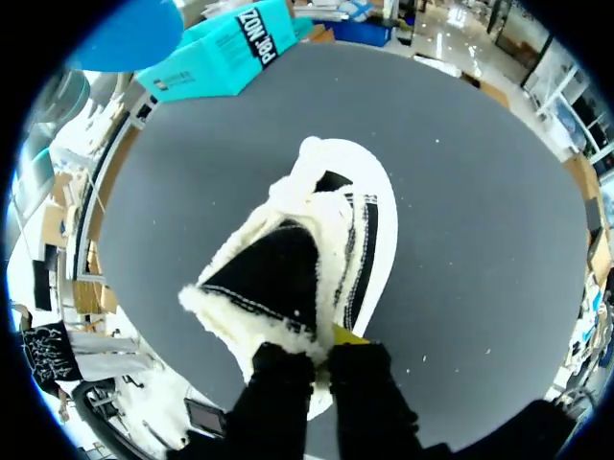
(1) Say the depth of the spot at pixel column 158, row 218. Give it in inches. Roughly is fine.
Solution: That's 10in.
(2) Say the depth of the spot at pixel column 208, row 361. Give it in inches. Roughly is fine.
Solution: That's 8in.
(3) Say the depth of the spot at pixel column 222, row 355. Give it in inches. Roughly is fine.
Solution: That's 8in.
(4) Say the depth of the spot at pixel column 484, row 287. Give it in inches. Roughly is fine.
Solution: That's 7in.
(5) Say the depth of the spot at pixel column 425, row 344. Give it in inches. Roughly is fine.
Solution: That's 7in.
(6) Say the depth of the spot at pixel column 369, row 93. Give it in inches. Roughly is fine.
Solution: That's 9in.
